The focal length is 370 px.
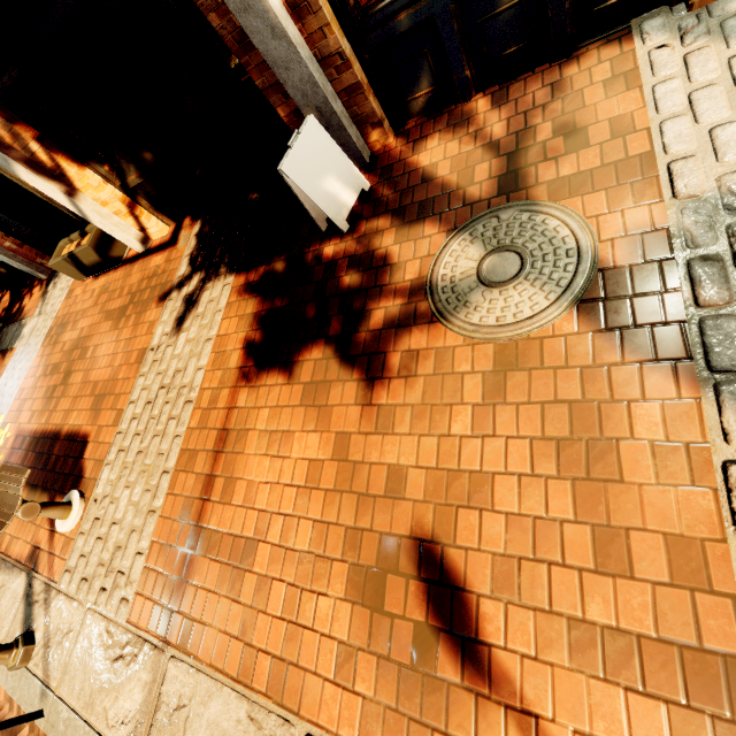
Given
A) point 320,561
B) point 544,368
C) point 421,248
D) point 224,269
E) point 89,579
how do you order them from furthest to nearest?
point 224,269 > point 89,579 > point 421,248 > point 320,561 > point 544,368

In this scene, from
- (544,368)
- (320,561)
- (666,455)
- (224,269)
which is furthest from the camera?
(224,269)

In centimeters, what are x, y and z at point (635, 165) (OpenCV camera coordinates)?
(164, -125, 226)

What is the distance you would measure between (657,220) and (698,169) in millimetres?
335

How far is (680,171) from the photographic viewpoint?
6.82 feet

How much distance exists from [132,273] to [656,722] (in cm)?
698

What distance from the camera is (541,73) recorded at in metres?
2.95

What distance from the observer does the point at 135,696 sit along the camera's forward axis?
2617 millimetres

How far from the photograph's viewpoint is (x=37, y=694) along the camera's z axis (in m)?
3.12

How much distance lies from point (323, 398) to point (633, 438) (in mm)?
1917

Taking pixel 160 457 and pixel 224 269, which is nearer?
pixel 160 457

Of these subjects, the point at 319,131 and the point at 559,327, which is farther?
the point at 319,131

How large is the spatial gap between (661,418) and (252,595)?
2.62 metres

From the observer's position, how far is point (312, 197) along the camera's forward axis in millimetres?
3107

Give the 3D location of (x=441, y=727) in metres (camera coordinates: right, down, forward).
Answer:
(0.34, 1.67, 1.71)

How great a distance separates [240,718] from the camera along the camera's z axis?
2170 mm

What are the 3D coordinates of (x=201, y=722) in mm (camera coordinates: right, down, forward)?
(-1032, 2203, 2285)

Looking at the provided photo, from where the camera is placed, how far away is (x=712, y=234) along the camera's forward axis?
1882mm

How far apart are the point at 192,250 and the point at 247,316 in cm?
192

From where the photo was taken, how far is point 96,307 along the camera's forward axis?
5.94 metres

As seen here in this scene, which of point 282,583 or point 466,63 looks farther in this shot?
point 466,63

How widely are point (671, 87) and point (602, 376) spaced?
6.42ft

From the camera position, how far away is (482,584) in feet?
6.00
